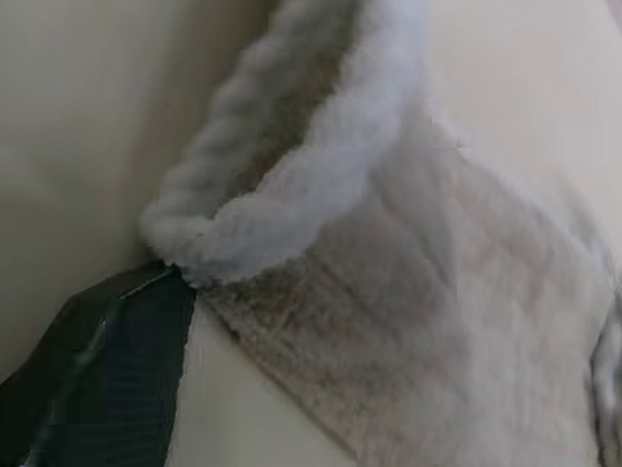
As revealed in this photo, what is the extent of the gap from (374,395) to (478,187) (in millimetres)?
78

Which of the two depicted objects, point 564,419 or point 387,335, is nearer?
point 387,335

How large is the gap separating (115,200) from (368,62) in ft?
0.14

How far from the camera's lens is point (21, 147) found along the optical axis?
81mm

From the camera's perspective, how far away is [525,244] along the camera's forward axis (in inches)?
7.30

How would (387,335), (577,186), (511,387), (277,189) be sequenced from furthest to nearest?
(577,186)
(511,387)
(387,335)
(277,189)

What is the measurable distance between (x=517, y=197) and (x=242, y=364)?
12.0 cm

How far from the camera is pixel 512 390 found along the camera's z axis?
159 mm

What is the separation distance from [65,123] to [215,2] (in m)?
0.04

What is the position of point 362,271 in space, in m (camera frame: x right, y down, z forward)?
(0.009, 0.007, 0.107)

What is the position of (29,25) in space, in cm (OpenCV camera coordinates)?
(-3.8, -2.8, 8.5)

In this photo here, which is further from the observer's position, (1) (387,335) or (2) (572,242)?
(2) (572,242)

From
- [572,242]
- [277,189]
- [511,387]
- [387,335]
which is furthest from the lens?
[572,242]

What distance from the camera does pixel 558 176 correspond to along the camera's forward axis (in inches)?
10.39

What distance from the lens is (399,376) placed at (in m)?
0.12

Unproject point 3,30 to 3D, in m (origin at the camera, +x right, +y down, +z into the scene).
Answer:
(-0.039, -0.026, 0.082)

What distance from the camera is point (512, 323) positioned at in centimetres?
17.0

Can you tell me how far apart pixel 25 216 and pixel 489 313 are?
0.12 metres

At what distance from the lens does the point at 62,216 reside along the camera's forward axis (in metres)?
0.08

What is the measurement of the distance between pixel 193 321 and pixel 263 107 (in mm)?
35

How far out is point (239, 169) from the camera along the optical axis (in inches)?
3.75

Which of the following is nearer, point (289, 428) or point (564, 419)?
point (289, 428)

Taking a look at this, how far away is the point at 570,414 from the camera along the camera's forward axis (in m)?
0.19
